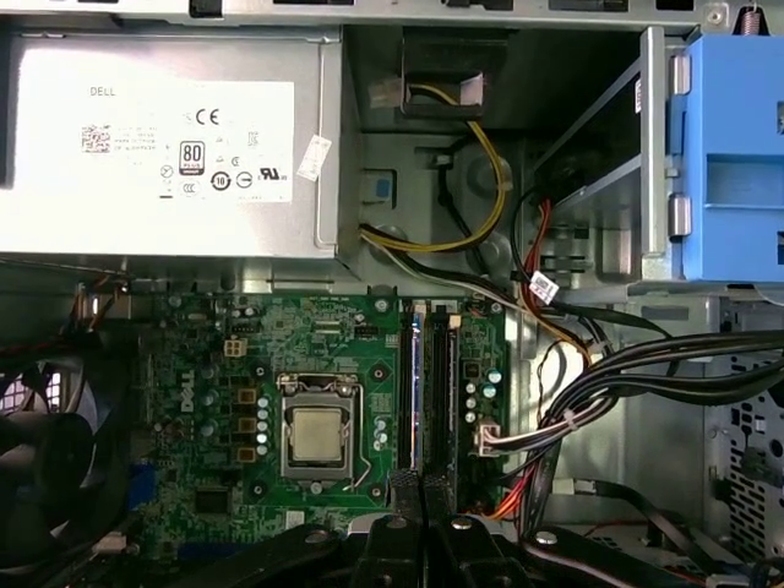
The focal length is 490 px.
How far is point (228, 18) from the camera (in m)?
0.162
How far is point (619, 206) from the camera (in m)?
0.246
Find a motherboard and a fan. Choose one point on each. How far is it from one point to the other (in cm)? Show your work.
Motherboard: pixel (284, 403), depth ≈ 30.1 cm
Fan: pixel (64, 453), depth ≈ 20.8 cm
Difference in the image plane ≈ 7.6 cm
Depth difference = 30.1 − 20.8 = 9.3 cm
Total distance = √(difference in the image plane² + depth difference²) = √(7.6² + 9.3²) = 12.0 cm
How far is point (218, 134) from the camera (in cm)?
16.9
